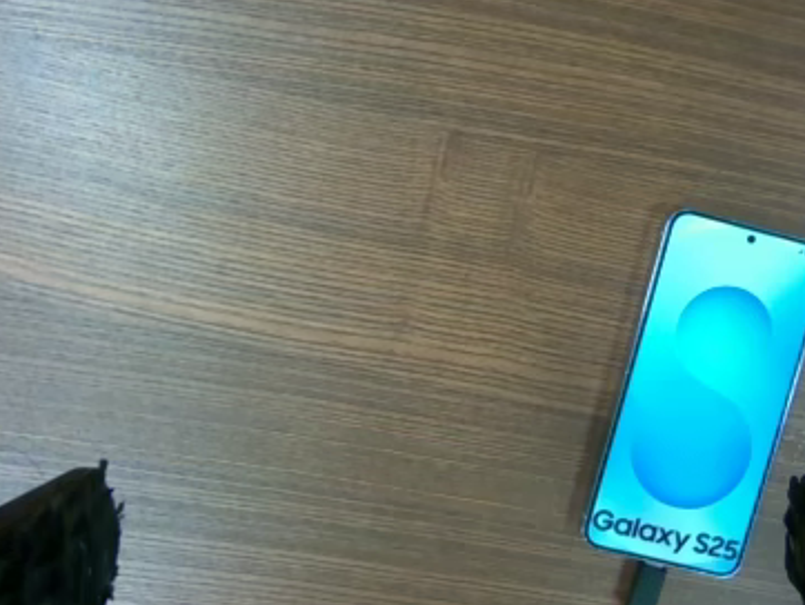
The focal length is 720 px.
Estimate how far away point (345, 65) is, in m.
0.29
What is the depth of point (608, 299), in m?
0.30
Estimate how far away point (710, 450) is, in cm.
30.1
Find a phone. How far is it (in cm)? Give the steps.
Pixel: (739, 276)
Opposite edges: (662, 562), (752, 227)
Apparent size = sqrt((752 - 662)^2 + (562 - 227)^2) = 347 px
Physical size: about 14.5 cm
Distance from the camera = focal length * physical size / apparent size = 720 * 14.5 / 347 = 30.1 cm
